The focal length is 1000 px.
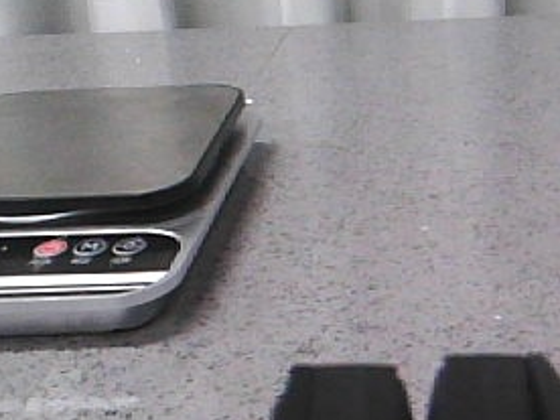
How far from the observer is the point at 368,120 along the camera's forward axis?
0.560m

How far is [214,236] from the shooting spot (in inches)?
17.05

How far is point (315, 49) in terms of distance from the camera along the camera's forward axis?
2.381 feet

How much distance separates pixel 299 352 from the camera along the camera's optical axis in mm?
340

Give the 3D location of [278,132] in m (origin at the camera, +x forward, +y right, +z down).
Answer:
(0.555, -0.001, -0.043)

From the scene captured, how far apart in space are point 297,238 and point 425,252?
56mm

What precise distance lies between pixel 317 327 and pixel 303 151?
18.4 cm

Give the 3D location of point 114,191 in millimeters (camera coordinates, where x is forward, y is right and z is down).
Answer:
(395, -63, -7)

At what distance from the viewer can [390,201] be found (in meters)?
0.450

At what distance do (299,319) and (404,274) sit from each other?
0.160 feet

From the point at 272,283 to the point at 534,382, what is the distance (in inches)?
11.22

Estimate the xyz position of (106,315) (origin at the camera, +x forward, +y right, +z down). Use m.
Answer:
(0.351, -0.058, 0.035)

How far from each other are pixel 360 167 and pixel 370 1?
336 mm

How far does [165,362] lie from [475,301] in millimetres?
111

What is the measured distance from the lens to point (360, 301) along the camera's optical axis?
367 millimetres

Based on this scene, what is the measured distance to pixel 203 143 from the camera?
1.430ft

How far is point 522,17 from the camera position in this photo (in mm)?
771

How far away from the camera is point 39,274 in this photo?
367 mm
